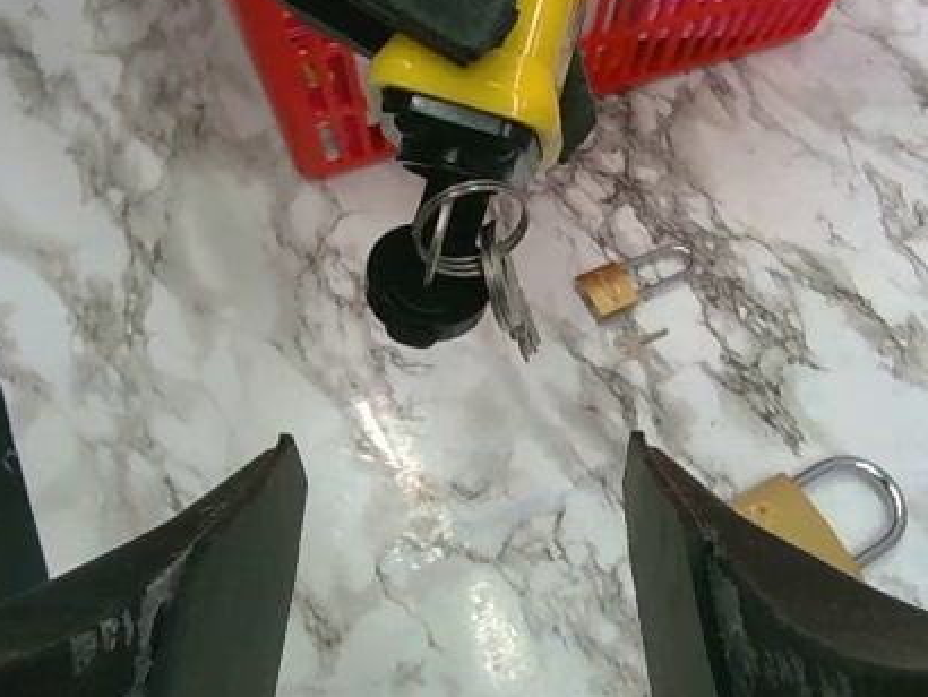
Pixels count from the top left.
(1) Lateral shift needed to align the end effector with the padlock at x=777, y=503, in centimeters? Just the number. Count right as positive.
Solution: 14.8
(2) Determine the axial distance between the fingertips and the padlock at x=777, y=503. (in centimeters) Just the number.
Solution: 14.9
